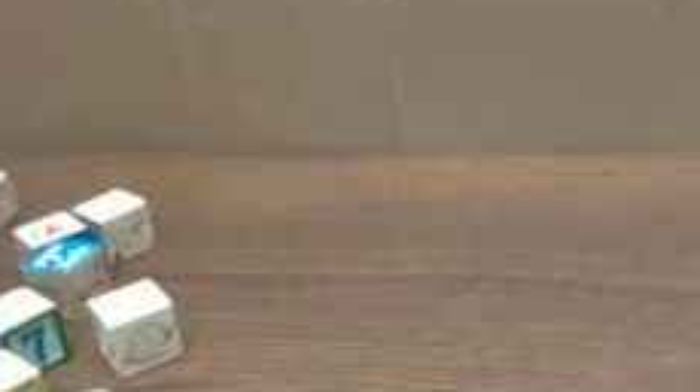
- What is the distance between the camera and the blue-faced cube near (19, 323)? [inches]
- The blue-faced cube near (19, 323) sits about 17.3in away.
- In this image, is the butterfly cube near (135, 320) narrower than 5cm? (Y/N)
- Y.
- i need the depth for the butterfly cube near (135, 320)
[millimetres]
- The depth is 440mm.
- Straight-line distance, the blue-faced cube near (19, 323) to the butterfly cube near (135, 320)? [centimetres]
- 5.2cm
